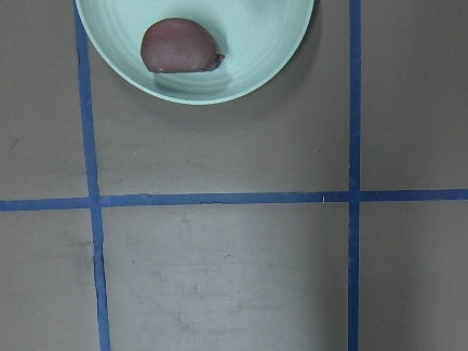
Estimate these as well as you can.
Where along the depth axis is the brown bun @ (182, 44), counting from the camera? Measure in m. Looks like 0.405 m.
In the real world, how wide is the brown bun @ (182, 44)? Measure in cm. Close to 4.2 cm.
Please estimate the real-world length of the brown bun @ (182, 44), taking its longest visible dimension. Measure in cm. 6.1 cm, roughly.
